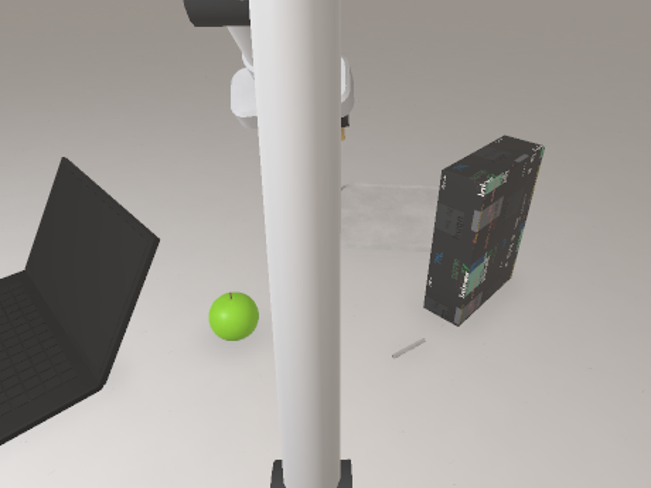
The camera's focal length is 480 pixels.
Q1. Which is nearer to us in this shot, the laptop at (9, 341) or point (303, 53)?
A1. Point (303, 53).

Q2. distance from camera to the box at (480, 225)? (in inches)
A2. 23.5in.

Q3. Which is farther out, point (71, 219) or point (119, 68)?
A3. Point (119, 68).

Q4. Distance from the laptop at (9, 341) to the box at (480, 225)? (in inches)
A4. 25.5in.

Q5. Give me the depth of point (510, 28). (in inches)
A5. 101.0in.

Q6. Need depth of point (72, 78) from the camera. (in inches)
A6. 72.2in.

